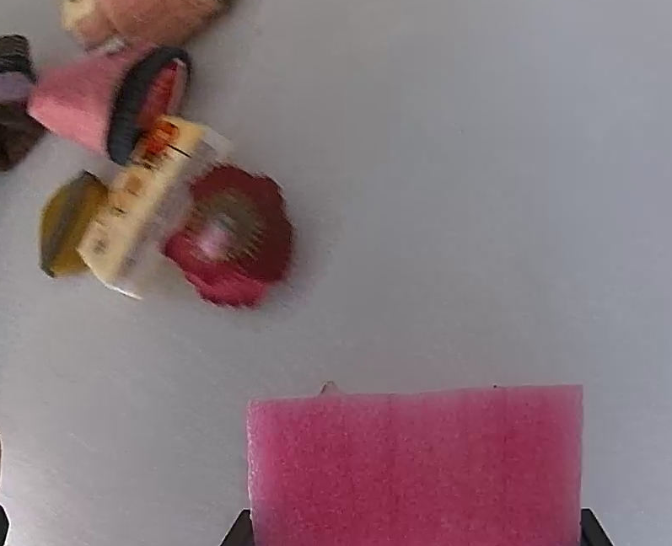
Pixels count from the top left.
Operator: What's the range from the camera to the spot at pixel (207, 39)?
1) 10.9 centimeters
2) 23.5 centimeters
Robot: 2
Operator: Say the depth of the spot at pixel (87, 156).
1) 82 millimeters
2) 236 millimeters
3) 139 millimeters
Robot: 2
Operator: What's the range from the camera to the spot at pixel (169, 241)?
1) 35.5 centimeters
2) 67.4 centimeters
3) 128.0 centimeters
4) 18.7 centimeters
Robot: 4
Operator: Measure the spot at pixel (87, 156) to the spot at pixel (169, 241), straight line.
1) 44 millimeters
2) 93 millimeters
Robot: 2
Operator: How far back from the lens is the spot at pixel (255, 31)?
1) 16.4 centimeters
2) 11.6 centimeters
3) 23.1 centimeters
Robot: 3
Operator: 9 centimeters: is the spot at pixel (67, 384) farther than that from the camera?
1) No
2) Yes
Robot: 2
